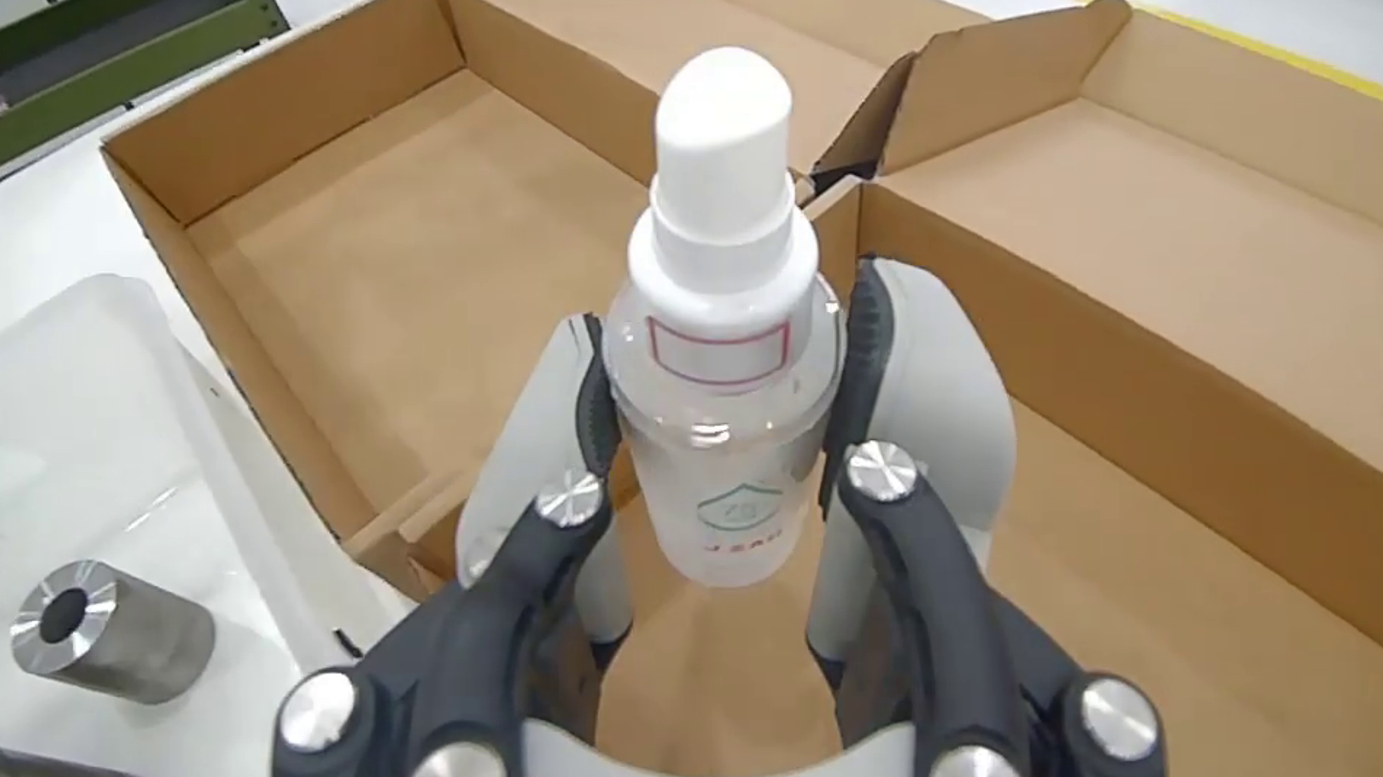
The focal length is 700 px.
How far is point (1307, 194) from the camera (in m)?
0.333
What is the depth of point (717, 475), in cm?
11.0
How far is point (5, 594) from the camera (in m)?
0.261
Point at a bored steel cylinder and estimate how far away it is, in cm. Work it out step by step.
Location: (110, 630)
Opposite edges: (20, 606), (209, 657)
Span in the image = √((209 − 20)² + (657 − 606)²) = 196 px
True span ≈ 6.2 cm
Distance = focal length × true span / span in the image = 700 × 6.2 / 196 = 22.1 cm
